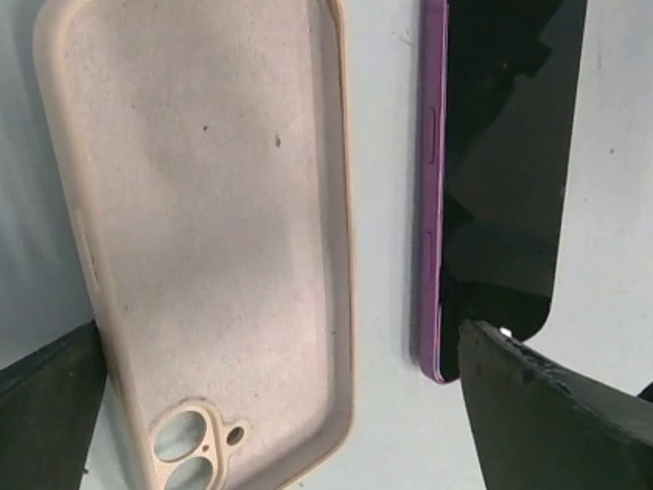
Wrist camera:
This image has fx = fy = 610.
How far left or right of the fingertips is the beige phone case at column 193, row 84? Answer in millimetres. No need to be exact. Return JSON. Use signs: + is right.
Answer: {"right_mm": -20}
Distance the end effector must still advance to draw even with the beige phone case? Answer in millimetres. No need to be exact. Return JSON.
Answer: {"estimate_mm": 41}
